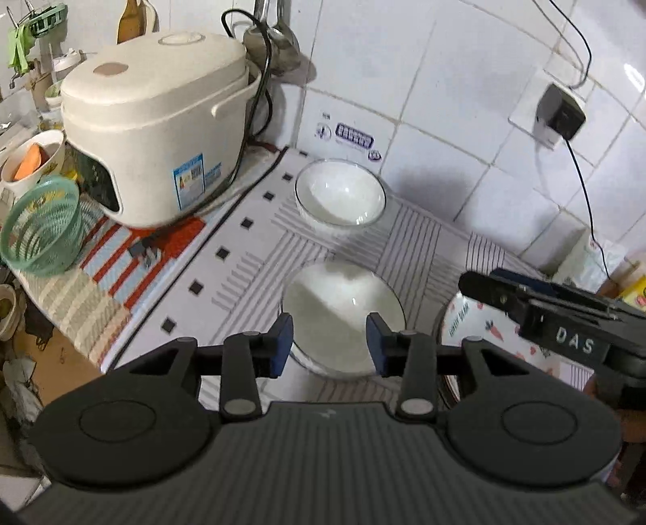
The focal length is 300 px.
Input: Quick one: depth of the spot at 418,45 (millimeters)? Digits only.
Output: 310
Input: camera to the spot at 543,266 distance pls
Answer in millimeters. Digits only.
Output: 463
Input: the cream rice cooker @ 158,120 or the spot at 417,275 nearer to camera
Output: cream rice cooker @ 158,120
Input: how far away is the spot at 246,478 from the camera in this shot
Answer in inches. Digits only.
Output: 1.6
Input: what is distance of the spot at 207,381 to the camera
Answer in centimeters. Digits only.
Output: 27.3
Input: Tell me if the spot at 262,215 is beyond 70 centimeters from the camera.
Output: No.
